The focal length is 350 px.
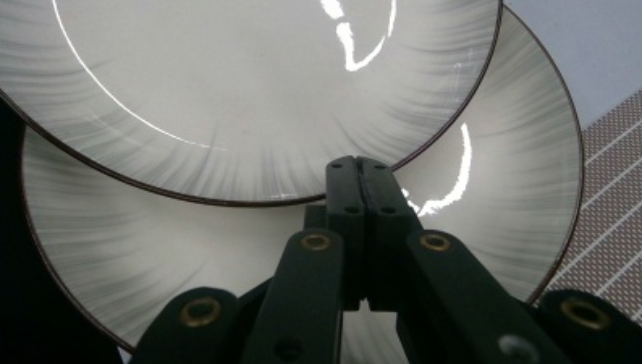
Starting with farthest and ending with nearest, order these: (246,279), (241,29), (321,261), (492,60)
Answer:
(241,29) → (492,60) → (246,279) → (321,261)

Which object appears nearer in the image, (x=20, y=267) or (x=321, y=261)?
(x=321, y=261)

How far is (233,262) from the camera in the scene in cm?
11.8

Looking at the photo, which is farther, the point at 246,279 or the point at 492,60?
the point at 492,60

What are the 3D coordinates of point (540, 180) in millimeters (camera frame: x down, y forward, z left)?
(-1, 116, -74)

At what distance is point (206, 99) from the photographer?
15.6cm

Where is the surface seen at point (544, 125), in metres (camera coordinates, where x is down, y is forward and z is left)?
(-0.020, 0.124, -0.080)

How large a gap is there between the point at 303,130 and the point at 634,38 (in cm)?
19.6

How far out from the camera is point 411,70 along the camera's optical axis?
16.0 centimetres

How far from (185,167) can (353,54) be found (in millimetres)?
95

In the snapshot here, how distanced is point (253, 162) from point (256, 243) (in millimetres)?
33

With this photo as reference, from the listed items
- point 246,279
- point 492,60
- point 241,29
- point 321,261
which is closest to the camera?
point 321,261

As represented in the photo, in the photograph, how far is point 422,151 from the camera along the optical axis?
0.420ft

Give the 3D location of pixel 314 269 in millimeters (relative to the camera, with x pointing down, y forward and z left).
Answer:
(16, 64, 1)

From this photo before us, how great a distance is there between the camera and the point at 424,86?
152 millimetres

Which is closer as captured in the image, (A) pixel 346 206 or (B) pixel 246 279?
(A) pixel 346 206

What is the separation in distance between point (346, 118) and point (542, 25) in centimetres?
13.5

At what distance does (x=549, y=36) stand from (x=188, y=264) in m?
0.215

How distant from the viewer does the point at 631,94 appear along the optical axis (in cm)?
17.3

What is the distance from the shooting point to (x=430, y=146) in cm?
14.0

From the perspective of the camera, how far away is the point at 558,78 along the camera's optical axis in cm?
12.4

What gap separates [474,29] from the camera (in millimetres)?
141

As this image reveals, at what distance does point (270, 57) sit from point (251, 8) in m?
0.027
